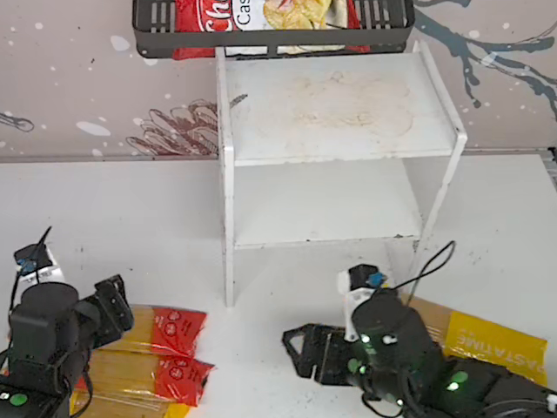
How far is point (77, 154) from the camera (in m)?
1.26
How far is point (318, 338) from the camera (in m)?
0.76
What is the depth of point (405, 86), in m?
0.86
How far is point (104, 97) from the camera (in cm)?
118.6
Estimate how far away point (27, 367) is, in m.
0.63
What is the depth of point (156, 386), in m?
0.90
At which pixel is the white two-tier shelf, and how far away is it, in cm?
(353, 151), 78.2 cm
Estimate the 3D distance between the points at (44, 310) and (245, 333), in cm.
44.3
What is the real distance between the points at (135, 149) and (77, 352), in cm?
66.8
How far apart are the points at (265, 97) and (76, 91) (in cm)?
44.8
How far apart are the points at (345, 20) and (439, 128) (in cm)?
21.3
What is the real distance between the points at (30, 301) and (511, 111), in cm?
97.3
